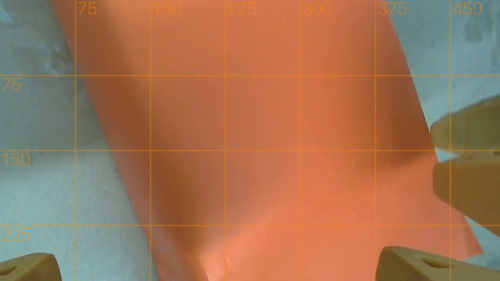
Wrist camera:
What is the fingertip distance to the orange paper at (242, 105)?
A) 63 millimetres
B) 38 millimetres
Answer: A)
